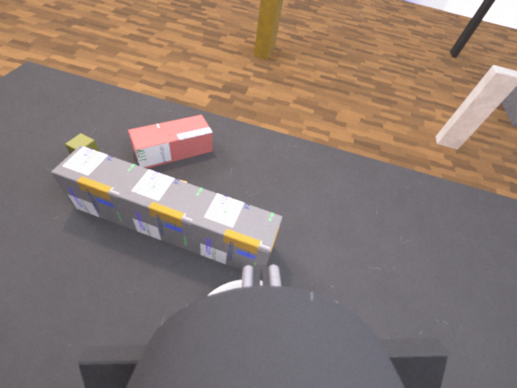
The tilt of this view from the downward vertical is 38°.
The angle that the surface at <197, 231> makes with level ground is 90°.
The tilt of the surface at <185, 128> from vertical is 90°.
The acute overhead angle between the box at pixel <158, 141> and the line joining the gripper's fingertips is 27°.
